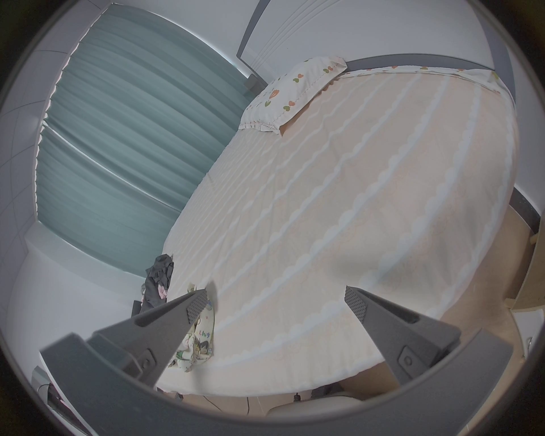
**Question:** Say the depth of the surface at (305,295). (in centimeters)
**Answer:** The surface at (305,295) sits about 18.2 centimeters away.

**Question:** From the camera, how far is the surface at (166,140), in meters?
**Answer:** Maybe 1.187 meters.

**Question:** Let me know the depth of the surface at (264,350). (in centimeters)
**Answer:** That's 17.7 centimeters.

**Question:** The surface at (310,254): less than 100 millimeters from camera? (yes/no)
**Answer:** no

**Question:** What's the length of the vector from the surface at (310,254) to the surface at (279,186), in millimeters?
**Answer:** approx 183 millimeters

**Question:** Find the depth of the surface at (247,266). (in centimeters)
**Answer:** Around 29.1 centimeters.

